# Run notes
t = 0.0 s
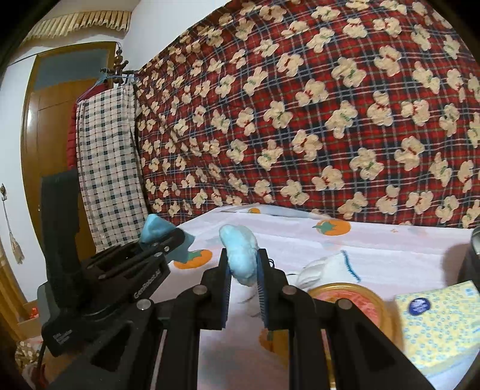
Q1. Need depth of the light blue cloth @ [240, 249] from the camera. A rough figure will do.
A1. approx. 0.11 m

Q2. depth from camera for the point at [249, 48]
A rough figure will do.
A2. approx. 0.38 m

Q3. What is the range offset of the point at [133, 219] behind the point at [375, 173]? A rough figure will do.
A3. approx. 0.57 m

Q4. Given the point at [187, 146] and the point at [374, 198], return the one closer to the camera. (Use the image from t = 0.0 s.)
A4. the point at [374, 198]

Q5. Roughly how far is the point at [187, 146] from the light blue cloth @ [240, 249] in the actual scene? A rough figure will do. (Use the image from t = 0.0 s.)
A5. approx. 0.63 m

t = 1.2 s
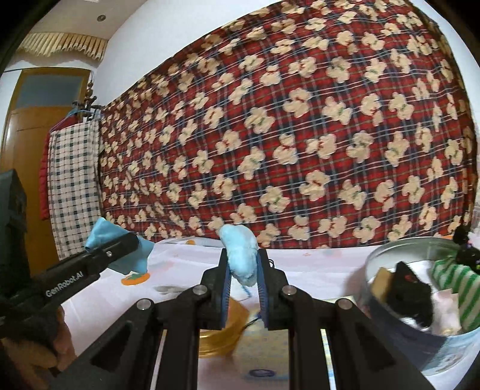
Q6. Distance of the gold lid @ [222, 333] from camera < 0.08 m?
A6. no

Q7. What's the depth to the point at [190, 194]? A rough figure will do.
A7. approx. 0.58 m

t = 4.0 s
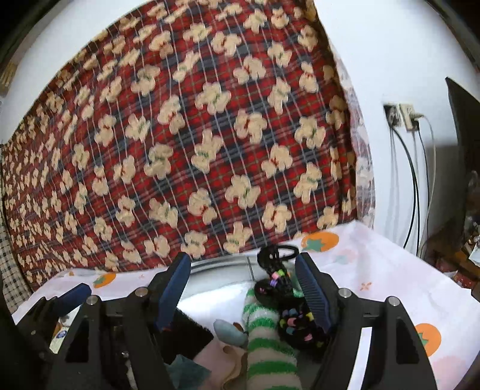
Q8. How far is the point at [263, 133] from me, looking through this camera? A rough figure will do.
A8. approx. 0.36 m

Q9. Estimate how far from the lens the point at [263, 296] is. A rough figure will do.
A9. approx. 0.17 m

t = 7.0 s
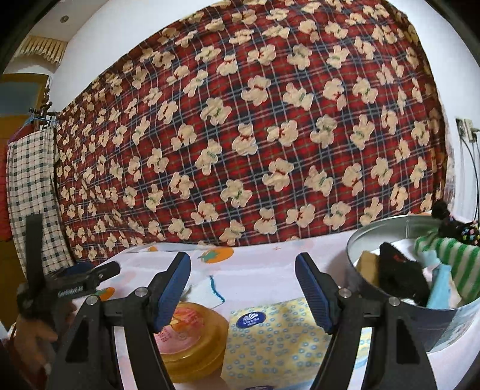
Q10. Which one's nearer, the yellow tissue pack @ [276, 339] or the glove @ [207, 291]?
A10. the yellow tissue pack

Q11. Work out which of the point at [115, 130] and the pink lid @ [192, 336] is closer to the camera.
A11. the pink lid @ [192, 336]

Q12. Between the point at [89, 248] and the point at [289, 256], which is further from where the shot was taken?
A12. the point at [89, 248]

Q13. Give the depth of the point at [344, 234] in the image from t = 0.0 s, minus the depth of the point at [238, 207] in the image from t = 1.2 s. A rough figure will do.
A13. -0.16 m

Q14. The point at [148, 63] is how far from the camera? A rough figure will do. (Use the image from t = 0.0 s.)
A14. approx. 0.66 m

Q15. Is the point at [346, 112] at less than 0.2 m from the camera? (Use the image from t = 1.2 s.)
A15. no

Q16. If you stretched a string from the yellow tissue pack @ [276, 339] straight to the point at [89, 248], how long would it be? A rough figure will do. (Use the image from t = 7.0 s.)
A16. approx. 0.97 m

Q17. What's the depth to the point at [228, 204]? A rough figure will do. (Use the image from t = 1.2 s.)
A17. approx. 0.53 m

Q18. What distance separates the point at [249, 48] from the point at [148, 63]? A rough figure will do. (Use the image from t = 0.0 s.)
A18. approx. 0.66 m

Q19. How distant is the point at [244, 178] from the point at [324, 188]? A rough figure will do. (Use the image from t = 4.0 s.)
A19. approx. 0.19 m

